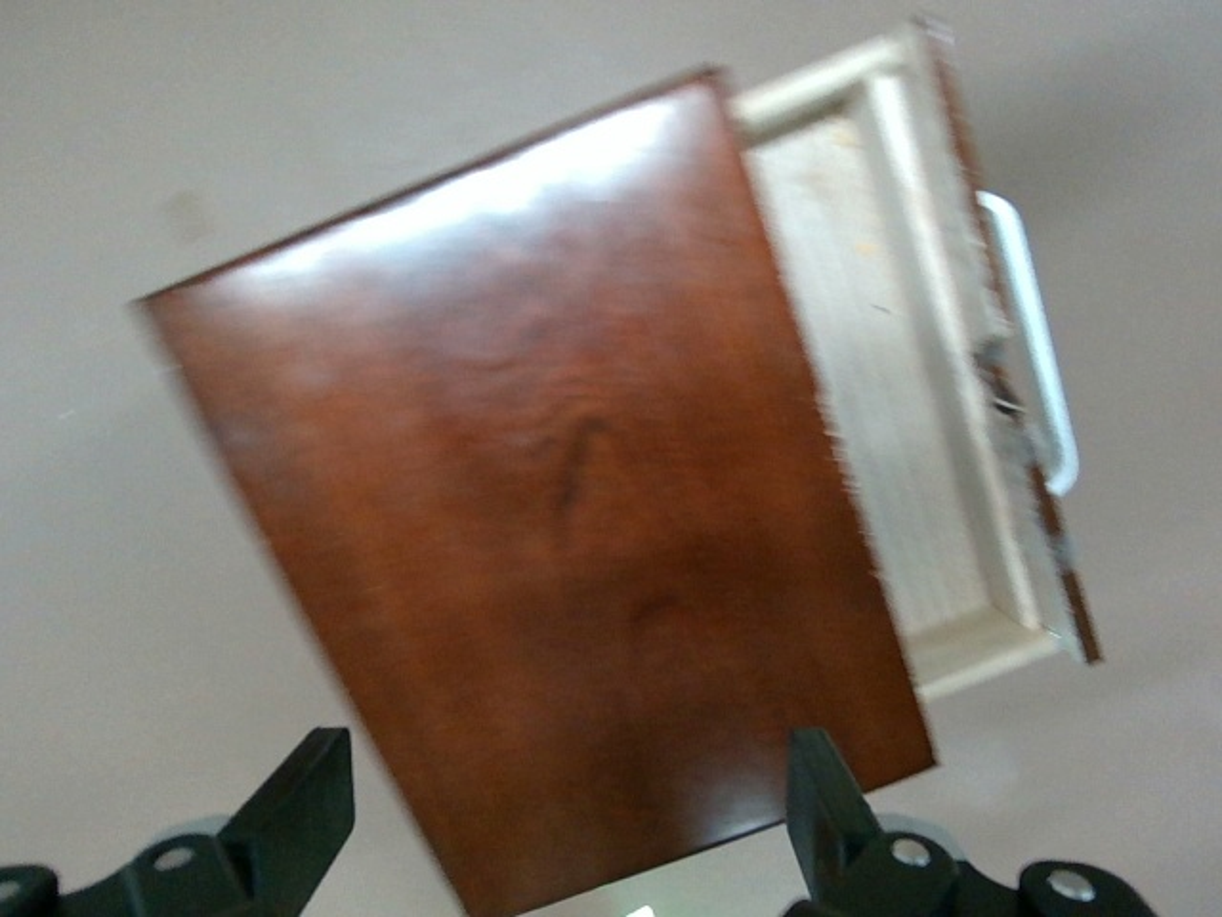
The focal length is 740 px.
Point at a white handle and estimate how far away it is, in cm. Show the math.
Position in the image: (1007, 224)
Edges: (997, 195), (1068, 489)
Size in the image = √((1068 - 997)² + (489 - 195)²) = 302 px
True size ≈ 21.2 cm
Distance from the camera = focal length · true size / size in the image = 740 · 21.2 / 302 = 51.9 cm
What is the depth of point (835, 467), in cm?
33.2
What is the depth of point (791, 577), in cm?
34.4
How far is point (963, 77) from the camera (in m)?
0.485
